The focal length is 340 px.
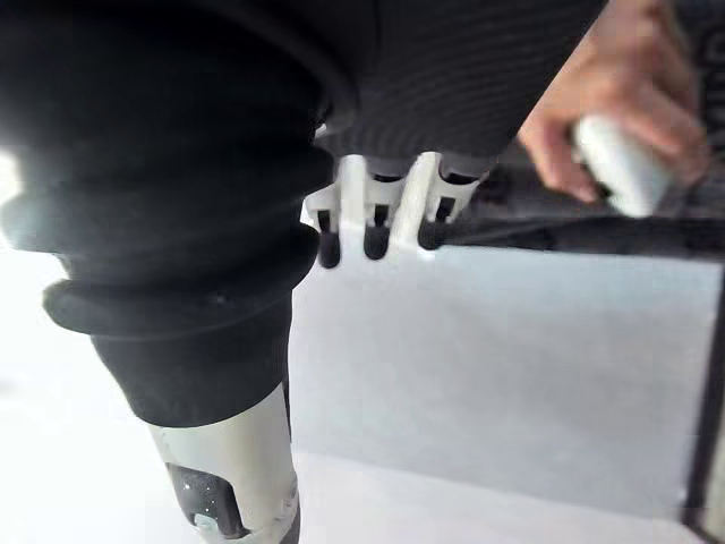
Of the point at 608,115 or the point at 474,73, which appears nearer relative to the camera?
the point at 474,73

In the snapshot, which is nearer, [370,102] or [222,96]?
[222,96]

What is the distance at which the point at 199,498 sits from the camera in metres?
0.09

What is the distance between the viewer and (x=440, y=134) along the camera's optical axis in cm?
7.3

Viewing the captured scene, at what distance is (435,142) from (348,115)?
22 millimetres

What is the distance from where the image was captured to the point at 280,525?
0.11 metres

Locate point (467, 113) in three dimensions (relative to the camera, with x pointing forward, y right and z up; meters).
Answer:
(0.067, 0.022, 0.033)

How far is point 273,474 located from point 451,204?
110 mm

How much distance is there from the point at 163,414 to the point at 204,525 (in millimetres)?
55

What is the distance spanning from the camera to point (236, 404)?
7.9 cm

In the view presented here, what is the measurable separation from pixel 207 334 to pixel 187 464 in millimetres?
42

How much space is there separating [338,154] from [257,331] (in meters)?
0.05

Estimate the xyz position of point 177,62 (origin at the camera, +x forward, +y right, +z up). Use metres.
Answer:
(0.037, -0.019, 0.024)

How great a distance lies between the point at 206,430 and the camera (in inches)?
3.17

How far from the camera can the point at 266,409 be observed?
0.283ft

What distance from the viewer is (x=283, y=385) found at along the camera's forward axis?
0.09 m

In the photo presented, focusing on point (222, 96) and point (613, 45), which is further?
point (613, 45)

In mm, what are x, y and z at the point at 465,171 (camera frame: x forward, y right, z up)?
(95, 30, 31)

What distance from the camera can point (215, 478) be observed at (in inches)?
3.56

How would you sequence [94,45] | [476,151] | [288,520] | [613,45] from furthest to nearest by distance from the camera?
[613,45]
[288,520]
[476,151]
[94,45]

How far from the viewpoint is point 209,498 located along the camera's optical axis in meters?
0.10

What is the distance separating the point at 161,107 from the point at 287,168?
0.02 m

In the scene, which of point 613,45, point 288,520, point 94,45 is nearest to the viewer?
point 94,45
